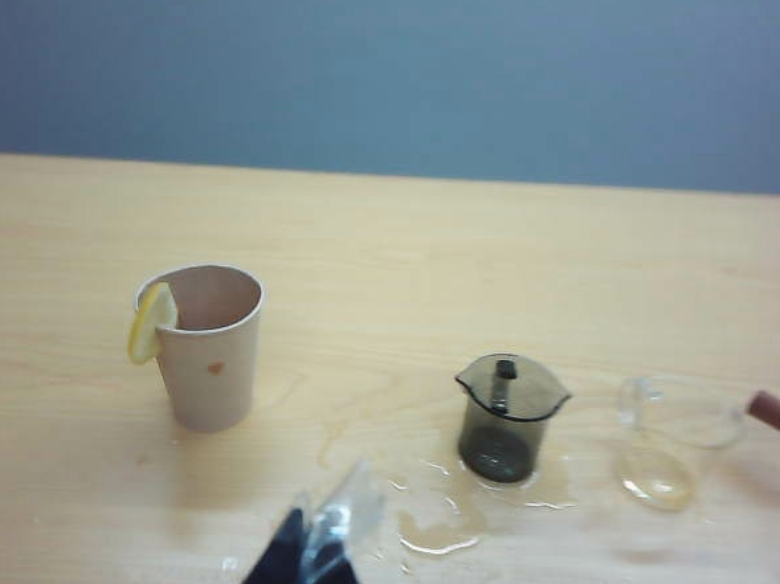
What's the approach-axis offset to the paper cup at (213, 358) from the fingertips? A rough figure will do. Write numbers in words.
two hundred twenty-nine millimetres

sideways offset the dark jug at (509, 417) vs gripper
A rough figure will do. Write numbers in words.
eighty-nine millimetres right

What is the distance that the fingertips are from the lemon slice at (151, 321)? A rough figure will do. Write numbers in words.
two hundred sixty millimetres

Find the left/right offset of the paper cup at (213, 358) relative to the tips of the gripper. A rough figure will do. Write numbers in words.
eighty-five millimetres left

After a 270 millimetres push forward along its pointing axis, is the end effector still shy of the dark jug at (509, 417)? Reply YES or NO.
NO

